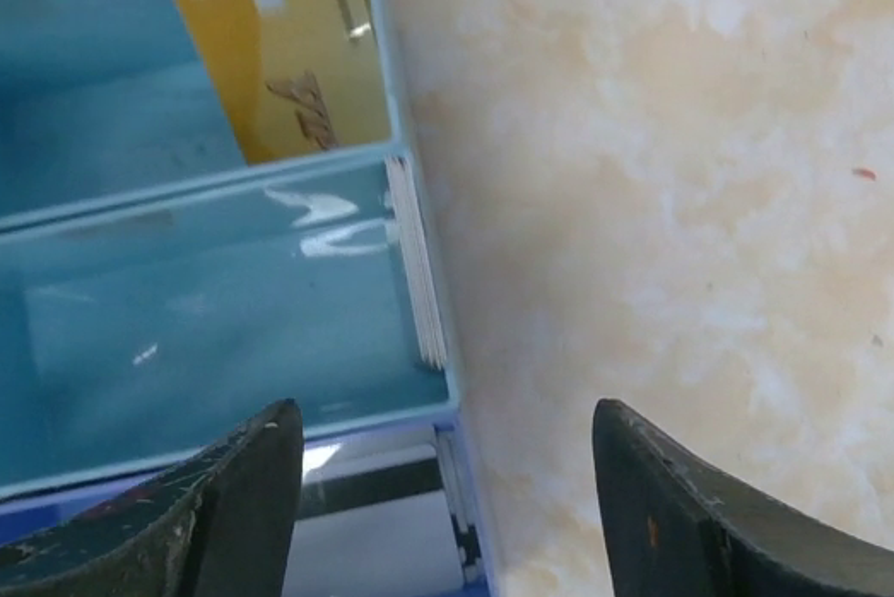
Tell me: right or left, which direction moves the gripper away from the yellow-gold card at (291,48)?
right
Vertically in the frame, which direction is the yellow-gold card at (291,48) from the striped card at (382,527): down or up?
up
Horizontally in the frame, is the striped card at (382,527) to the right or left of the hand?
left
